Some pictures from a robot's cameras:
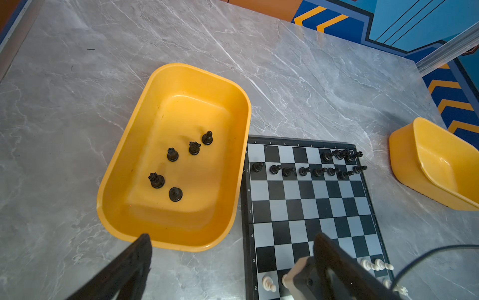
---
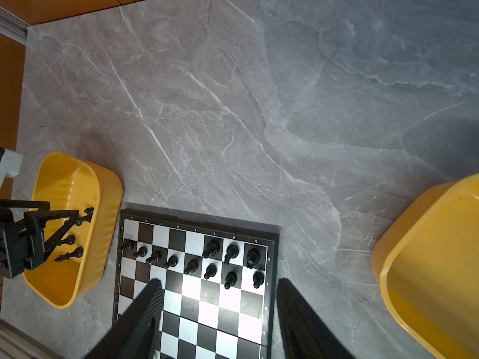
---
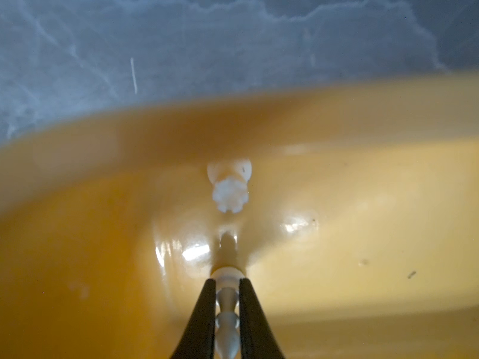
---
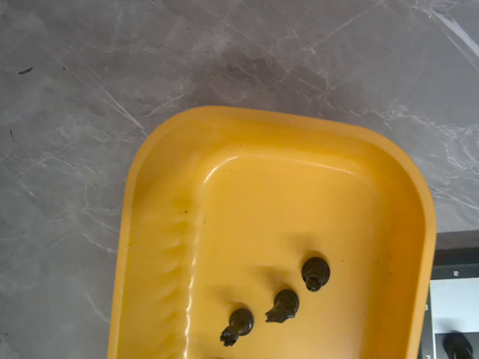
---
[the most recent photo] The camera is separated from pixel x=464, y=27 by 0.189 m.
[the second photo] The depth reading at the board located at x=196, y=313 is 0.314 m.
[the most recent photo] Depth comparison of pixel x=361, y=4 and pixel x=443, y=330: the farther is pixel x=361, y=4.
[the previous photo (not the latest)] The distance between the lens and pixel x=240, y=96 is 0.079 m.
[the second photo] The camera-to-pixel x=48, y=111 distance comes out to 0.427 m.
